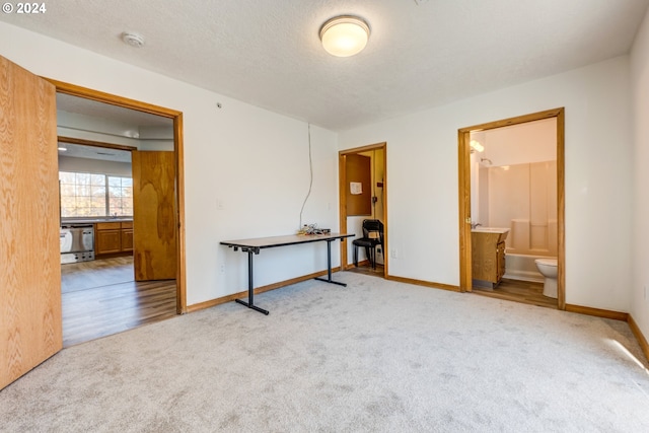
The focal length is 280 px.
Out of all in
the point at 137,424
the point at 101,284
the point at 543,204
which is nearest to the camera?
the point at 137,424

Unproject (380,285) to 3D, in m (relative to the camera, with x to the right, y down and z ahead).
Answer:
(0.80, 0.98, 4.00)

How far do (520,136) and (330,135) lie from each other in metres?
3.48

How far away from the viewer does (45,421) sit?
1.45 metres

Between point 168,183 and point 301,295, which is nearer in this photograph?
point 301,295

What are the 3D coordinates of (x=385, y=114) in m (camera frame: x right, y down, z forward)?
(0.89, -1.48, 4.06)

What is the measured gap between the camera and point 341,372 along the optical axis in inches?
72.8

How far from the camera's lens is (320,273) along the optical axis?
4633 mm

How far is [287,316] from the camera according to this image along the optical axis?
2.86 meters

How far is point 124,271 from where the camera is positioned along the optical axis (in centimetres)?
522

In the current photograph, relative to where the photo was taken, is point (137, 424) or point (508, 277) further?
point (508, 277)

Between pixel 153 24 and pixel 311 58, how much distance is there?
1232 millimetres

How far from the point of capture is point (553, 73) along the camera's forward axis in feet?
9.49

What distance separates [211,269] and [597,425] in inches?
128

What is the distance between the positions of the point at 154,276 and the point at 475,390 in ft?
15.2

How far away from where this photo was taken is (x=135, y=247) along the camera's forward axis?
4.40 metres

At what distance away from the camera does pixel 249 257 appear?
10.2 ft

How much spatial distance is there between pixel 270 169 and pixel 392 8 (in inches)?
97.3

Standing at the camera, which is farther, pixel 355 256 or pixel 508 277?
pixel 355 256

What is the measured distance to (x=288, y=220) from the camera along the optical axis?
13.7 ft

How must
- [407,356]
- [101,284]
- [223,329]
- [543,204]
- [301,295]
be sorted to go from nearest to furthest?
[407,356] → [223,329] → [301,295] → [101,284] → [543,204]

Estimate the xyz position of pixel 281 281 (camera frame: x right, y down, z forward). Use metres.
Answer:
(-0.62, 0.93, 4.03)

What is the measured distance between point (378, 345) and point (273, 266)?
2078mm
